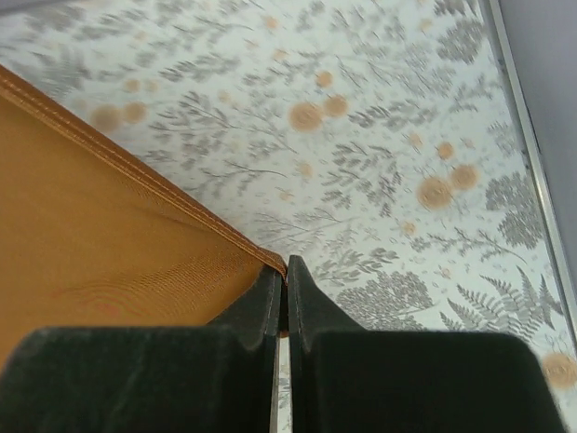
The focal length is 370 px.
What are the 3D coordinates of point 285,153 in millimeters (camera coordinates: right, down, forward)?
(-4, -78, 454)

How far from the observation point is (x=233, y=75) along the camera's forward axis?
471 millimetres

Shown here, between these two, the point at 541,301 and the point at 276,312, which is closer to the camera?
the point at 276,312

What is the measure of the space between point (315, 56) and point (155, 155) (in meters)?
0.24

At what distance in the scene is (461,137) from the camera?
0.44m

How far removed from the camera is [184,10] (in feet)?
1.60

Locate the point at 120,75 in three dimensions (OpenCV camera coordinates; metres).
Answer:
(-0.223, -0.187, 0.483)

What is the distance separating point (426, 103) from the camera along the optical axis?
17.66 inches

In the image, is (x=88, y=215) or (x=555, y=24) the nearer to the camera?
(x=88, y=215)

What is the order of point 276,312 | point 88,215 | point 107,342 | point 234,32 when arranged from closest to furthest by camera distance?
1. point 107,342
2. point 276,312
3. point 88,215
4. point 234,32

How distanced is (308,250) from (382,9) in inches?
12.72

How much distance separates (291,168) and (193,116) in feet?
0.47

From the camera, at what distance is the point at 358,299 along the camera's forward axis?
42.6cm

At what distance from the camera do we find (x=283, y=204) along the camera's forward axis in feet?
1.46

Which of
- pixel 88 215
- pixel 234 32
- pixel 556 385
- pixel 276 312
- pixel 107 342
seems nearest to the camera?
pixel 107 342

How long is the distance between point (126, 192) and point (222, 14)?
391mm

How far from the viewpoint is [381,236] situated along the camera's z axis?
1.419 feet

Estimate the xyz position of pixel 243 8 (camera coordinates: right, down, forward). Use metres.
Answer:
(-0.060, -0.275, 0.482)

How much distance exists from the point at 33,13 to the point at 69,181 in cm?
48.0

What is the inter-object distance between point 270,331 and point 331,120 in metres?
0.41

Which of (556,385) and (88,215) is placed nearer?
(88,215)

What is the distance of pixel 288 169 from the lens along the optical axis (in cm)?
45.1

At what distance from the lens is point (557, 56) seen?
408 millimetres
